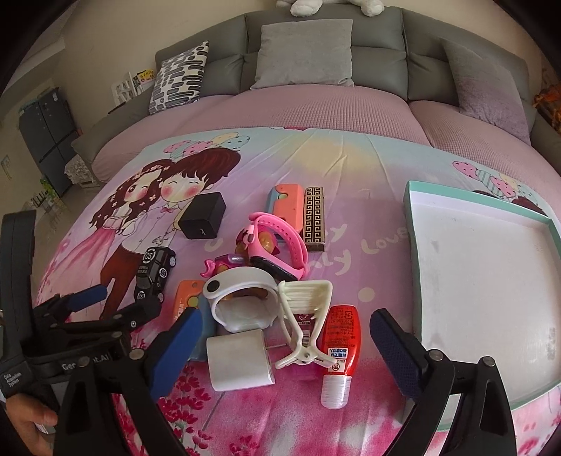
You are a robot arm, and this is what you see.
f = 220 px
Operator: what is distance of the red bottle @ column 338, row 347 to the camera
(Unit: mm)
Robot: Around 131 millimetres
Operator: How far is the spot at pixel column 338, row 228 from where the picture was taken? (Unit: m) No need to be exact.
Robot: Around 0.22 metres
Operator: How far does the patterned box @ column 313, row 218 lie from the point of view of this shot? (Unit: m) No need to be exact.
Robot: Around 0.21 metres
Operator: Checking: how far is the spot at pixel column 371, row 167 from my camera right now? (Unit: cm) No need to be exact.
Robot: Around 27 centimetres
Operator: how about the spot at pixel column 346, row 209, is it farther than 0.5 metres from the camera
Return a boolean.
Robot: False
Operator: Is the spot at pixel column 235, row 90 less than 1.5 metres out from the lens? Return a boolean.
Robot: True
